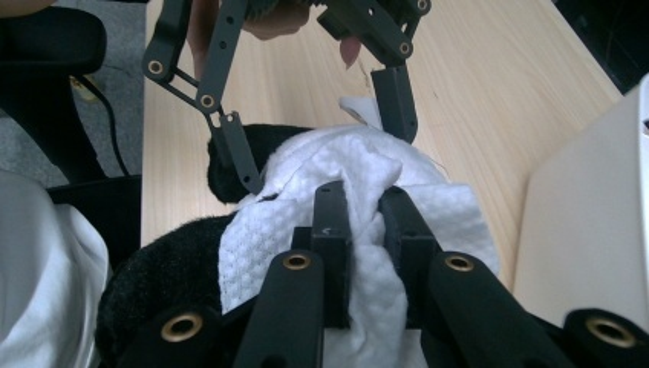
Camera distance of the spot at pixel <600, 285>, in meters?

0.203 meters

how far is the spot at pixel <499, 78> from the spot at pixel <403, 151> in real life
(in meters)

0.370 meters

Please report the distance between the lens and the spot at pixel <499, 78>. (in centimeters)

43.2 centimeters

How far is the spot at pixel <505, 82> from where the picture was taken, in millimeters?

430 millimeters

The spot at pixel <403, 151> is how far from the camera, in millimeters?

144 millimeters

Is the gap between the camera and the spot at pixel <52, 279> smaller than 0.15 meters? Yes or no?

no

